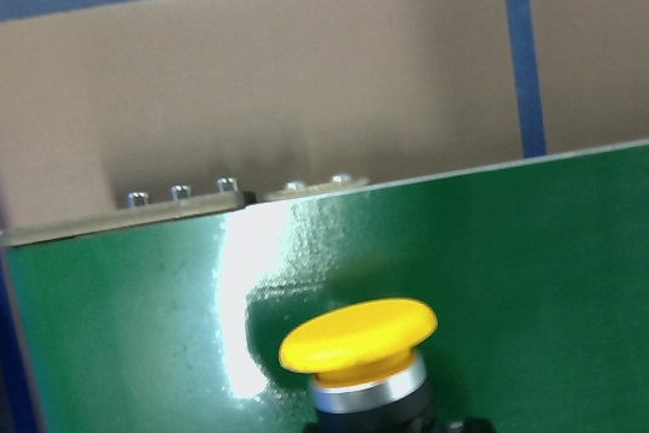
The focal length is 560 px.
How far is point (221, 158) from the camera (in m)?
0.238
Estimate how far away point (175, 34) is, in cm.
23.3
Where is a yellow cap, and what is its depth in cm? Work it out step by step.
Position in the image: (360, 338)
Opposite edges: (281, 363), (435, 325)
Apparent span = √((435 − 281)² + (363 − 325)²) = 159 px
Real span ≈ 4.2 cm
Depth = focal length × real span ÷ apparent span = 560 × 4.2 ÷ 159 = 14.8 cm
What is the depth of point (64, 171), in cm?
23.9
